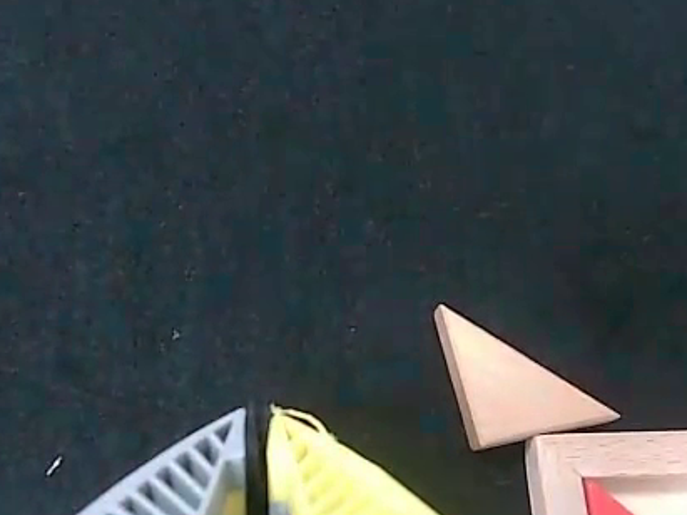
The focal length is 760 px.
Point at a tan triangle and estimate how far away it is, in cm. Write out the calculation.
Location: (510, 400)
Endpoints: (473, 448), (529, 359)
Apparent span = √((529 - 473)² + (448 - 359)²) = 105 px
True span ≈ 2.4 cm
Depth = focal length · true span / apparent span = 760 · 2.4 / 105 = 17.4 cm
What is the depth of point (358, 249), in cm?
19.1
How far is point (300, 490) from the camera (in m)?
0.113
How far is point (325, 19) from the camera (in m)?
0.216
